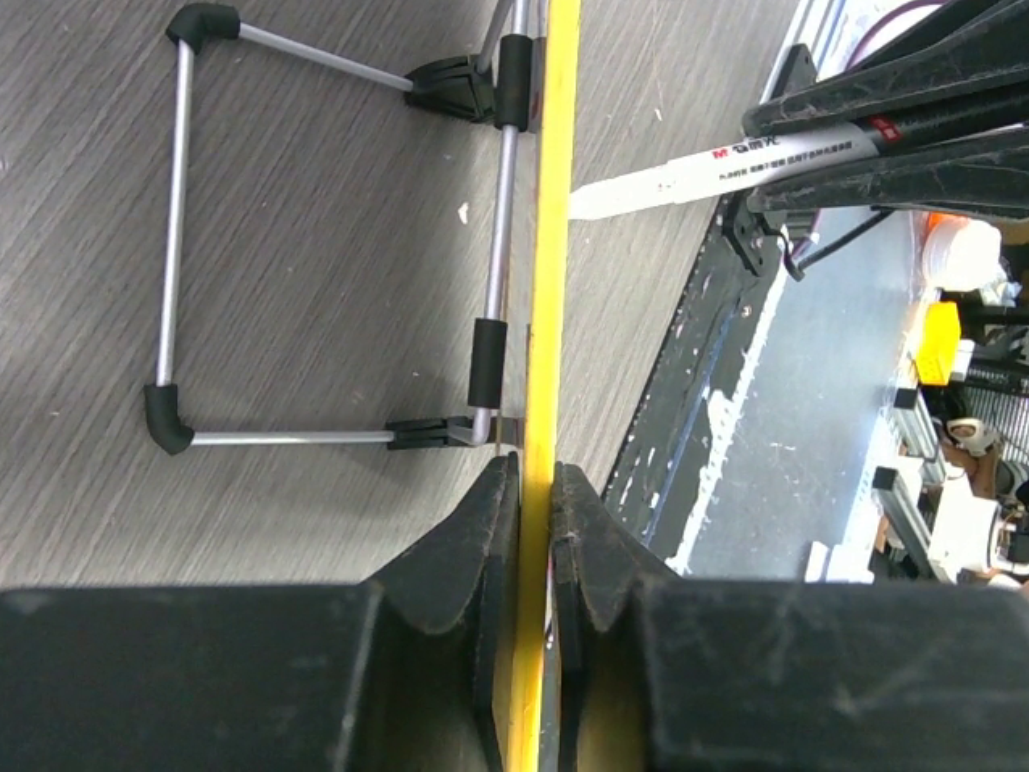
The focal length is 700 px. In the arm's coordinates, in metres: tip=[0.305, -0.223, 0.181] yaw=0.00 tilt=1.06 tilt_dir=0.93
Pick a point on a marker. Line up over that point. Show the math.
Marker: pixel (720, 171)
Going straight down, the gripper lands at: (214, 408)
Error right in the image ≈ 0.039 m
Error up in the image ≈ 0.065 m
Image right, in the arm's axes = (cos(yaw), sin(yaw)) = (cos(0.00), sin(0.00)) = (1.000, 0.000)
Image up, in the arm's axes = (-sin(yaw), cos(yaw)) = (0.000, 1.000)
Move = error right × image right + error up × image up = 0.039 × (1.000, 0.000) + 0.065 × (0.000, 1.000) = (0.039, 0.065) m
New position = tip + move = (0.305, -0.223) + (0.039, 0.065) = (0.344, -0.158) m
Distance to move = √(0.039² + 0.065²) = 0.076 m
Lined up before moving (within 0.02 m)? 0.076 ≥ 0.02, so no
